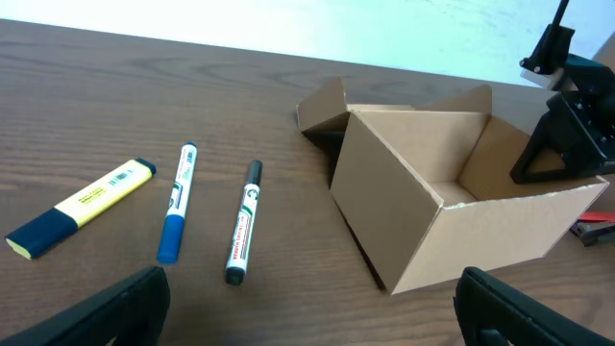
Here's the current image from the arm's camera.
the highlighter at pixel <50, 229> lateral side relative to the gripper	left
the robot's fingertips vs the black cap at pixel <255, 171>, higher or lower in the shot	lower
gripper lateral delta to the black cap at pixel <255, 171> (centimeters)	left: 5.6
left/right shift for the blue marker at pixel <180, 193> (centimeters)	left: 11.5
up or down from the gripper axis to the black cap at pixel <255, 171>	down
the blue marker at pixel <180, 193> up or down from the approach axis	down
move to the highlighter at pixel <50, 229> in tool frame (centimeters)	left: 19.0, down: 6.4 and forward: 11.4
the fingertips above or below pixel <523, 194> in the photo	below
